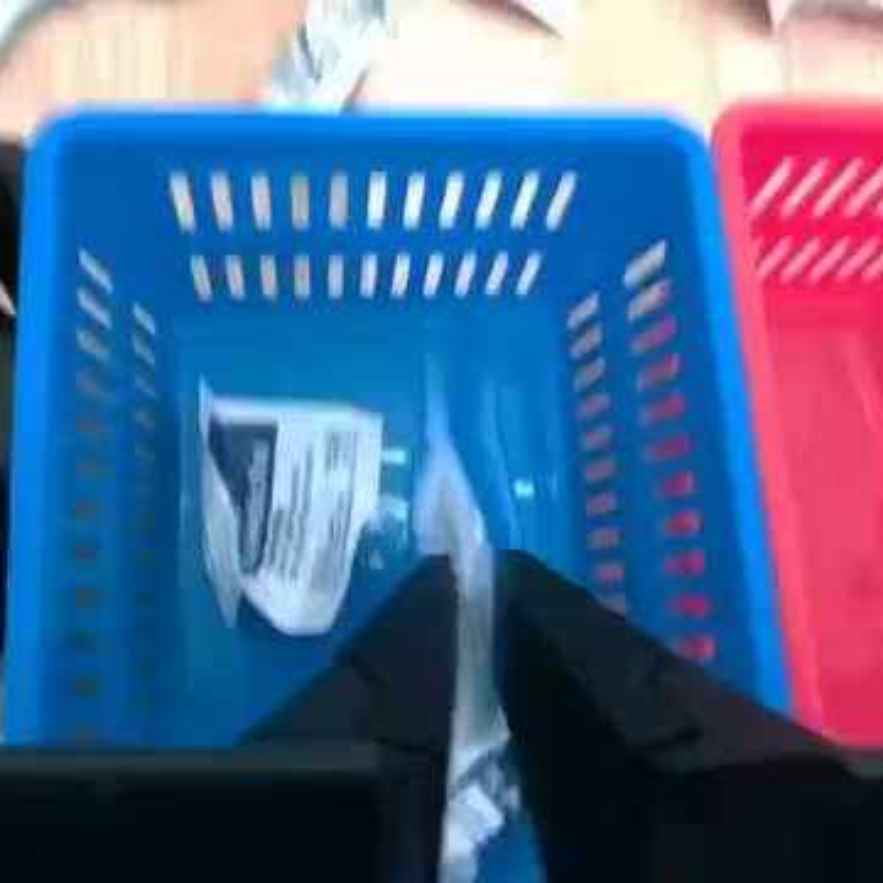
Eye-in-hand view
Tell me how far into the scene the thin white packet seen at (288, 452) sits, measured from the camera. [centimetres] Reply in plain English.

That's 16.5 centimetres.

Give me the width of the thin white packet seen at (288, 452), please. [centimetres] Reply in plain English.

That'd be about 3.3 centimetres.

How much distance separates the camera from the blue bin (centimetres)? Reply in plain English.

15.8 centimetres from the camera.

